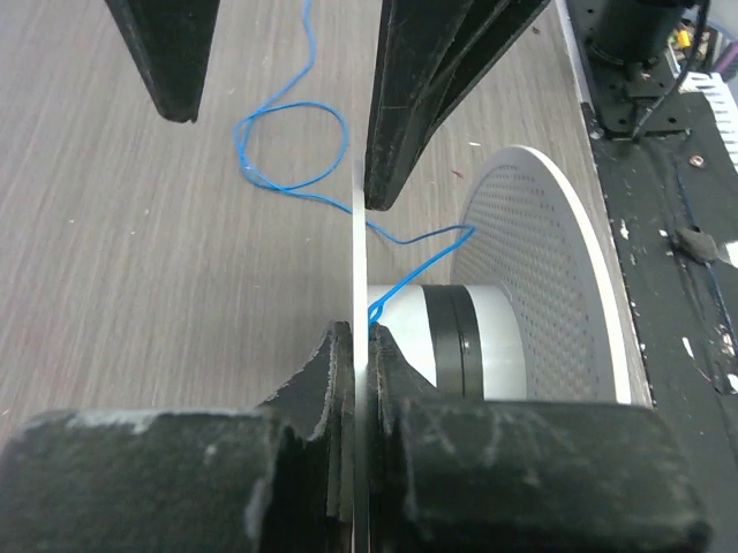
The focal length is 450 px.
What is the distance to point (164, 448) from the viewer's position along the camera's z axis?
0.106 ft

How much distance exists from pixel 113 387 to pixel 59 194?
0.190 metres

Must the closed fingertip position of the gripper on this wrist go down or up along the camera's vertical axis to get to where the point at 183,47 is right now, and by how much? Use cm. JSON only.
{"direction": "up", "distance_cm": 9.2}

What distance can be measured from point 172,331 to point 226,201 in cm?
11.5

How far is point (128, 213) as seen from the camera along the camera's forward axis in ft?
1.230

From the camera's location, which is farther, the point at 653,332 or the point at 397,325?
the point at 653,332

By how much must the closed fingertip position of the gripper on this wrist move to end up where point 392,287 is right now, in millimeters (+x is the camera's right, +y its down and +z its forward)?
(13, -15, 41)

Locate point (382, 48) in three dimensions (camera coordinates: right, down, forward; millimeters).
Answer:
(3, -50, 97)

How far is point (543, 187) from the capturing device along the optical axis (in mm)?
148

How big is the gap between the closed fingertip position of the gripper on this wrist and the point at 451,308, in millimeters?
46

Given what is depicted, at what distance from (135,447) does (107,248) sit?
384mm

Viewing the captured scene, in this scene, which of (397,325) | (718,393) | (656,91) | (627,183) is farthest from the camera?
(656,91)

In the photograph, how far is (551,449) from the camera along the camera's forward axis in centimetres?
3.3

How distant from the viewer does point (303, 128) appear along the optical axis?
402mm

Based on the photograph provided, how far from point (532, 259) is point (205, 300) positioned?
0.835ft

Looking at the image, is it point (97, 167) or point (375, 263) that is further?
point (97, 167)

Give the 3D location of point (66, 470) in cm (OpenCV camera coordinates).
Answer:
(-2.1, 1.3, 3.1)

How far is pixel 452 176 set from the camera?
372 mm

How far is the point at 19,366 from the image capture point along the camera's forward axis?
0.324 m

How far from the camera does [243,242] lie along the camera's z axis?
357mm

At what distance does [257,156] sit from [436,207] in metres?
0.162

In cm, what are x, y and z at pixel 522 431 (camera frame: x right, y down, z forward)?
(1.1, 1.1, 3.4)

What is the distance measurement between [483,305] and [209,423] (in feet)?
0.510

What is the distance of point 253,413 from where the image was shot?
3.5cm

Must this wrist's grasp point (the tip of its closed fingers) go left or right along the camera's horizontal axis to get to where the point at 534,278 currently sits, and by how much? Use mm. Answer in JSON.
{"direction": "right", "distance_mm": 61}

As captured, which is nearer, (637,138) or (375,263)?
(375,263)

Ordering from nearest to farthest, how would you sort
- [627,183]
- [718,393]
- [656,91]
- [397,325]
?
1. [397,325]
2. [718,393]
3. [627,183]
4. [656,91]
